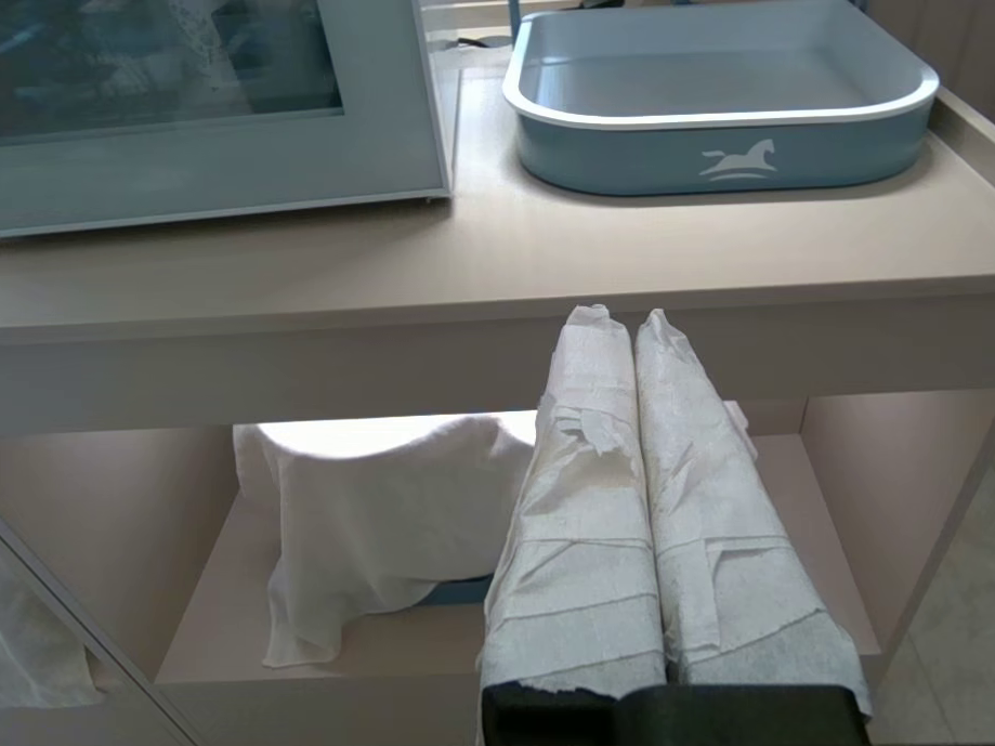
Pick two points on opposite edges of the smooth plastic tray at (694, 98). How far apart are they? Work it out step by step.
Real size ≈ 32.0 cm
Edges: (511, 108), (937, 87)
Apparent size = √((937 - 511)² + (108 - 87)²) = 427 px
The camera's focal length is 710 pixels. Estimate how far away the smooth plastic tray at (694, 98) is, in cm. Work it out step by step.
Distance from the camera = focal length × real size / apparent size = 710 × 32.0 / 427 = 53.2 cm
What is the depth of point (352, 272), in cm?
47.2
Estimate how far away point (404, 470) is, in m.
0.712
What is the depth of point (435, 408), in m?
0.505
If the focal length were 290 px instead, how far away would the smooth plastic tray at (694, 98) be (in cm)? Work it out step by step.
Distance from the camera = focal length × real size / apparent size = 290 × 32.0 / 427 = 21.7 cm
